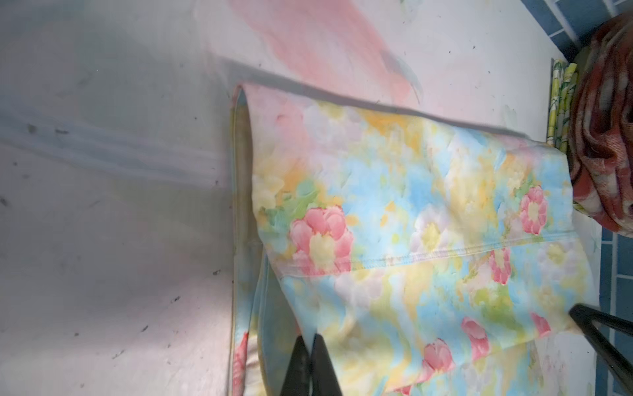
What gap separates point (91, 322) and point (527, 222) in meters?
0.358

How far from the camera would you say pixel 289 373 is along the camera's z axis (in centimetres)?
7.1

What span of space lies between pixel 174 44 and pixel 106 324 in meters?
0.127

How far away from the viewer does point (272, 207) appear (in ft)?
0.391

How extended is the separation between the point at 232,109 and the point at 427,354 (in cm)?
19.0

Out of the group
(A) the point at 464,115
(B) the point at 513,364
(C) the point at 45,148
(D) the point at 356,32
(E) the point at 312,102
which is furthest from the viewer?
(B) the point at 513,364

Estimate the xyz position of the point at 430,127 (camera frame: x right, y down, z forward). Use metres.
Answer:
(0.095, -0.063, 0.173)

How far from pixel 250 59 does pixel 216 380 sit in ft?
0.549

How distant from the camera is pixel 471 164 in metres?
0.195

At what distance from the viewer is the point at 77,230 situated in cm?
9.4

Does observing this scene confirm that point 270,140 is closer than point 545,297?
Yes

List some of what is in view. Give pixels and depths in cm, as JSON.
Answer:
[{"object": "yellow-and-green lemon skirt", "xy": [559, 99], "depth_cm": 32.9}]

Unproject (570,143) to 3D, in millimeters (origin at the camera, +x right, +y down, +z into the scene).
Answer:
(385, -97, 327)

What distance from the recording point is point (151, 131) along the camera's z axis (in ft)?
0.346

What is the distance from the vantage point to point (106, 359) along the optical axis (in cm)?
9.9

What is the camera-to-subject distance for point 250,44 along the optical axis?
126 millimetres

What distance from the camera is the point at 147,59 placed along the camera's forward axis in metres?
0.104

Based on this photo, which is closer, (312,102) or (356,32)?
(312,102)
